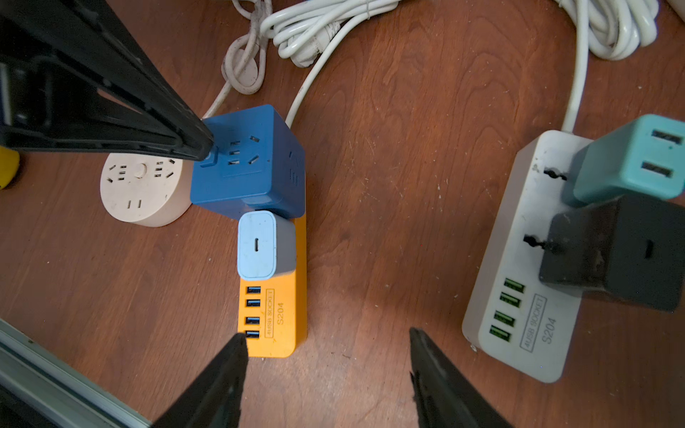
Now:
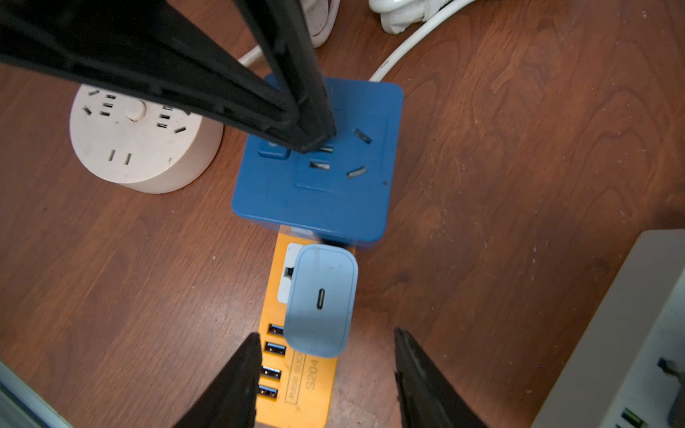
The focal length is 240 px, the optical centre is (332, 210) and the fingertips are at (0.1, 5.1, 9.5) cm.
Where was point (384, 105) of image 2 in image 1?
[262, 117]
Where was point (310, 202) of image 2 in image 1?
[231, 185]
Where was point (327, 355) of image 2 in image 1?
[265, 277]
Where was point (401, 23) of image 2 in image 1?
[306, 59]
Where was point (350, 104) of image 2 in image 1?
[242, 123]
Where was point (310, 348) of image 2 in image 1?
[255, 276]
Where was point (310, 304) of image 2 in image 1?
[250, 250]
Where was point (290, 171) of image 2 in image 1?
[218, 170]
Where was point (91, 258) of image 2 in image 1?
[127, 283]
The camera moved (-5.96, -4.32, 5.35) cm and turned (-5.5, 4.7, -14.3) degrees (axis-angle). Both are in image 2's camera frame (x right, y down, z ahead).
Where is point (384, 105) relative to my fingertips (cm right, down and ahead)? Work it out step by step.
In image 1: (262, 117)
Lens distortion: small
With the camera's turn undone = (262, 117) rotated by (5.5, -4.7, 14.3) degrees = (267, 69)
Parallax in x = 267 - 384 = -117 px
Pixels from centre = 267 - 332 = -65 px
Depth = (focal length * move right - pixels from centre * move ahead) / parallax = (240 * (-5.96) - (-65) * 5.35) / (-117) = (-1430.4 - (-347.75)) / (-117) = -1082.65 / (-117) = 9.3 cm
Right of the camera ≈ 2.0 cm
Down from the camera ≈ -3.8 cm
Offset = (right, down, depth) - fingertips = (2.0, -3.8, 9.3) - (0.1, 5.1, 9.5) = (1.9, -8.9, -0.2) cm
Would closing now pinch that exact spot? no
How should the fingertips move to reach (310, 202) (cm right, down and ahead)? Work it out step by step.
In image 1: (231, 185)
Lens distortion: small
With the camera's turn undone = (231, 185) rotated by (5.5, -4.7, 14.3) degrees = (218, 132)
Parallax in x = 218 - 310 = -92 px
Pixels from centre = 218 - 332 = -114 px
Depth = (focal length * move right - pixels from centre * move ahead) / parallax = (240 * (-5.96) - (-114) * 5.35) / (-92) = (-1430.4 - (-609.9)) / (-92) = -820.5 / (-92) = 8.9 cm
Right of the camera = (x - centre x) * depth / focal length = (310 - 332) * 8.9 / 240 = -0.8 cm
Down from the camera = (y - centre y) * depth / focal length = (202 - 210) * 8.9 / 240 = -0.3 cm
Offset = (right, down, depth) - fingertips = (-0.8, -0.3, 8.9) - (0.1, 5.1, 9.5) = (-0.9, -5.4, -0.6) cm
Would closing now pinch that exact spot? no
